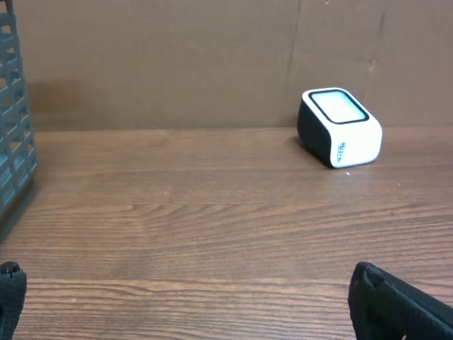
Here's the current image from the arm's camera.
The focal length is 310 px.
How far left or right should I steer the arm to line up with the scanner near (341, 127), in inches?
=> 9.2 in to the right.
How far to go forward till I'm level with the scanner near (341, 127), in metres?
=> About 0.359 m.
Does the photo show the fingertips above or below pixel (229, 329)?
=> Above.
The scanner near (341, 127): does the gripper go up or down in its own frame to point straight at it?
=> Down.
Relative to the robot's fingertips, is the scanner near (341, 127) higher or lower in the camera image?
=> Higher.
